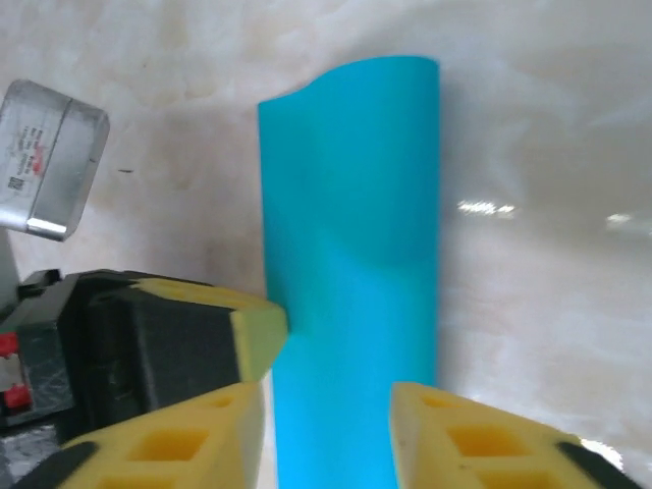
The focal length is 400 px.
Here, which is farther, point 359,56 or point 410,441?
point 359,56

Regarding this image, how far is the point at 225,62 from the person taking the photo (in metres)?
0.176

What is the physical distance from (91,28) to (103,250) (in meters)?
0.123

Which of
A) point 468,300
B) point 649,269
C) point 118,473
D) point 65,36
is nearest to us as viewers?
point 118,473

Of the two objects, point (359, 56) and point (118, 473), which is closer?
point (118, 473)

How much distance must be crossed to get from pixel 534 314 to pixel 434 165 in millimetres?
60

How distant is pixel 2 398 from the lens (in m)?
0.099

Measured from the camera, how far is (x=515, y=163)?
130mm

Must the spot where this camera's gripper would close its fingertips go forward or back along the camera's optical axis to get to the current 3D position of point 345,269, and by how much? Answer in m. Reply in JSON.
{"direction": "forward", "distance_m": 0.055}

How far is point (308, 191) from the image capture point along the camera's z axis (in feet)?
0.515

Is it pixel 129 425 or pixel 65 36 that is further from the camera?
pixel 65 36

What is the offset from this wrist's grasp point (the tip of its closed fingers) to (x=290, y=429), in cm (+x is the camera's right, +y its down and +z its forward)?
(-1.7, 4.7, 8.8)

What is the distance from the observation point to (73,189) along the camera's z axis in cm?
11.1

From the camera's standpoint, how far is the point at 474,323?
0.144 m

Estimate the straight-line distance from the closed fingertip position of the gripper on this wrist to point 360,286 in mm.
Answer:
58

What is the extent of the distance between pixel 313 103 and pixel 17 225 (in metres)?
0.101

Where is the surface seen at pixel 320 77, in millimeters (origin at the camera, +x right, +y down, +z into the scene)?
(-2, -62, 146)

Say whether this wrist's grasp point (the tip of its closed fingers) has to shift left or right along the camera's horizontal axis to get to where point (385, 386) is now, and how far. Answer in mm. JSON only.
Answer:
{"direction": "right", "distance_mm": 21}

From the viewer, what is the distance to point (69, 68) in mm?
227

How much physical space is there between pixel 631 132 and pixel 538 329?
0.217 feet

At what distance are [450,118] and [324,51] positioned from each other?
57 millimetres

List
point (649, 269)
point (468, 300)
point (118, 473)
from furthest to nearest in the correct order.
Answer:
1. point (468, 300)
2. point (649, 269)
3. point (118, 473)

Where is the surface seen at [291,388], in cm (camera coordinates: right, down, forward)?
(-1.5, 6.2, 17.7)

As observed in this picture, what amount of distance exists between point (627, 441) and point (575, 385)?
0.022m

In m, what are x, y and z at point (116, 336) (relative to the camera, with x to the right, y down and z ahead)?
(-0.068, 0.029, 0.130)

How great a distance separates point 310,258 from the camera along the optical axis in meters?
0.160

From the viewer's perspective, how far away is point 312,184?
15.4 cm
